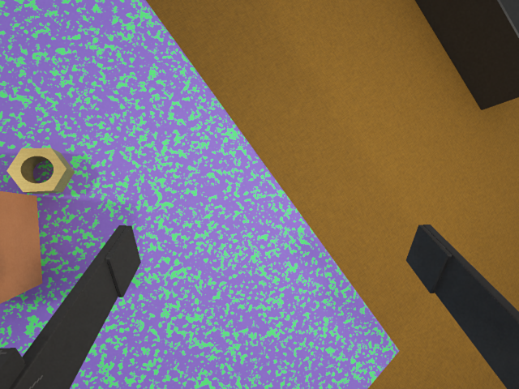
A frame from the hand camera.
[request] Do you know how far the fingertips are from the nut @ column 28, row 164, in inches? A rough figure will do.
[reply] 6
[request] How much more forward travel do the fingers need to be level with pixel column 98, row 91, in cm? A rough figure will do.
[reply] 12
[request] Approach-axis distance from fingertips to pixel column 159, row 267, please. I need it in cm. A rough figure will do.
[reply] 6
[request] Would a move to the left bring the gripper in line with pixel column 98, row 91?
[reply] Yes.
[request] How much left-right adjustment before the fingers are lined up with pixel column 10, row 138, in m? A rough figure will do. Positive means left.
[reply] 0.16
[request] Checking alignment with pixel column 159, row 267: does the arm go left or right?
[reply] left
